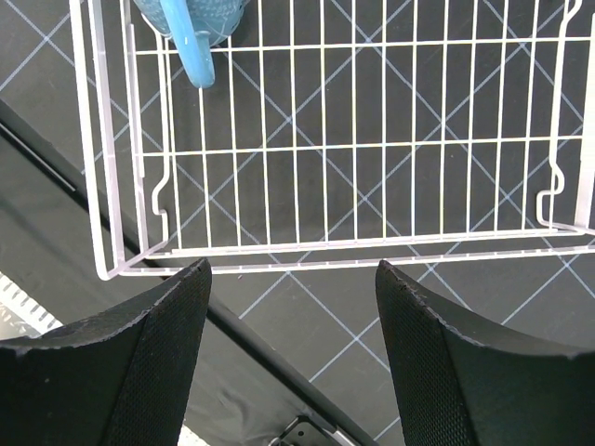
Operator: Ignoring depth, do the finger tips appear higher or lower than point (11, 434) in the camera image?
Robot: higher
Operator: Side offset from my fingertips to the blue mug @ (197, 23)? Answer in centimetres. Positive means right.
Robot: -6.9
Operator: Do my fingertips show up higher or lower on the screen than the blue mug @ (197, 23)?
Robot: lower
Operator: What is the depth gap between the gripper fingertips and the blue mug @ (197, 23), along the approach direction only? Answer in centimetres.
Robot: 18.7
